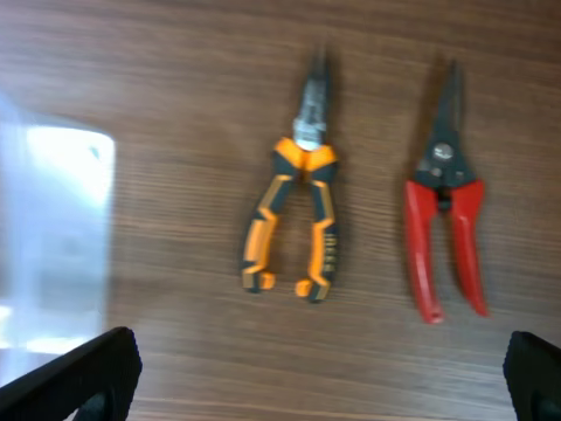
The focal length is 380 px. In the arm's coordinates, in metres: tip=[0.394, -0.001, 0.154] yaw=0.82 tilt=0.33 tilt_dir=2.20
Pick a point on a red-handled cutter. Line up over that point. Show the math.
Red-handled cutter: at (444, 188)
Where the gripper would land: (308, 233)
Offset right in the image ≈ 0.090 m
Offset up in the image ≈ 0.032 m
Image right, in the arm's axes = (cos(yaw), sin(yaw)) = (cos(0.82), sin(0.82)) = (0.682, 0.731)
Image up, in the arm's axes = (-sin(yaw), cos(yaw)) = (-0.731, 0.682)
Move = offset right × image right + offset up × image up = 0.090 × (0.682, 0.731) + 0.032 × (-0.731, 0.682) = (0.038, 0.088) m
Target = tip + move = (0.394, -0.001) + (0.038, 0.088) = (0.432, 0.087) m
Length of the move = √(0.038² + 0.088²) = 0.096 m
Already lined up (within 0.02 m)? 0.096 ≥ 0.02, so no
